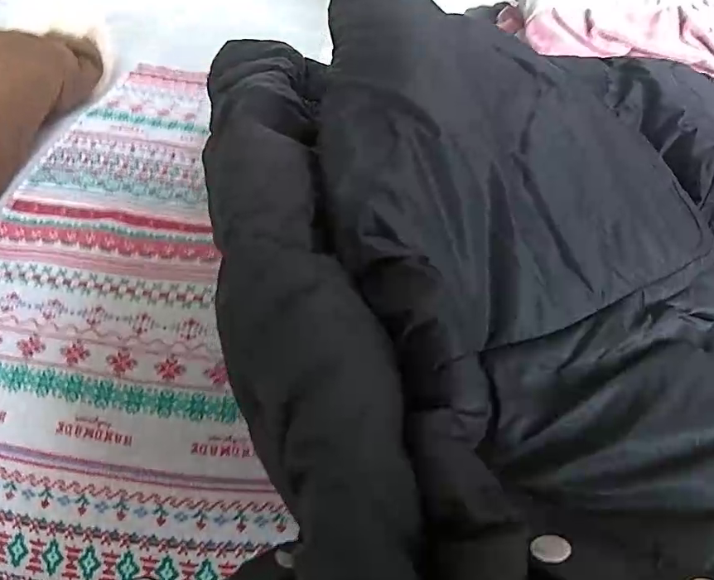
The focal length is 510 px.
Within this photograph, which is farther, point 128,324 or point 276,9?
point 276,9

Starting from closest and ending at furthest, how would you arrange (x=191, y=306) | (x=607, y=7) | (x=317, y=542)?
(x=317, y=542) → (x=191, y=306) → (x=607, y=7)

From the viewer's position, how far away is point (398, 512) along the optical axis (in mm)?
79

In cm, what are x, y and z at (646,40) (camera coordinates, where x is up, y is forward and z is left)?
(27.2, 42.6, -29.1)

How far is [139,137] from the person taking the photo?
0.42m

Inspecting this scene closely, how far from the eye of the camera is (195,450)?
0.23 m

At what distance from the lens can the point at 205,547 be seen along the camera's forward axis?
19.7 cm

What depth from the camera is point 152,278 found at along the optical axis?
303 mm

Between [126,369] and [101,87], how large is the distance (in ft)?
1.18

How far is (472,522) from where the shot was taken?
0.08 m

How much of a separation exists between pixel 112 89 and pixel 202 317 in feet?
1.12

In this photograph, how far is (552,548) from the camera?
7.5 cm

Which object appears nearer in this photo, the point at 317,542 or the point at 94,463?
the point at 317,542

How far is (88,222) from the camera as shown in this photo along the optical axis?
0.32 m

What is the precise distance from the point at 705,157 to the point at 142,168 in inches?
15.32

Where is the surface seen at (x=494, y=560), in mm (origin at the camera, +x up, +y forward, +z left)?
(-43, 72, -21)

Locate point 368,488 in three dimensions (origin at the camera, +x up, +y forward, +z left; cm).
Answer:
(-3.3, 8.1, -0.1)

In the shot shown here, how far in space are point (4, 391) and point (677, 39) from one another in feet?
2.11

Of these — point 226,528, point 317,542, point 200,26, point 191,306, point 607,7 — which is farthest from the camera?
point 200,26

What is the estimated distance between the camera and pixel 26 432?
8.09 inches

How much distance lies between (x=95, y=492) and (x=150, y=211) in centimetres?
21.3

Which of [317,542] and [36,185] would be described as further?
[36,185]

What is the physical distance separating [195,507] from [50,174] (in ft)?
0.96
